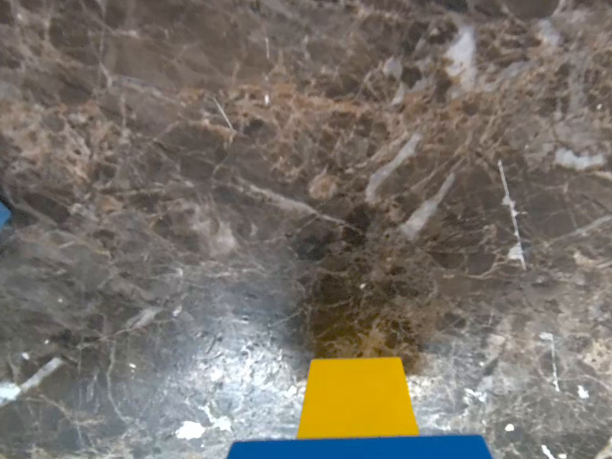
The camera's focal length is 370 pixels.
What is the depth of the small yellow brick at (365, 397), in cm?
11.2
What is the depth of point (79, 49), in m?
0.104
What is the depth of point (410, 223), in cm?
12.0
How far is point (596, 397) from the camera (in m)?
0.140
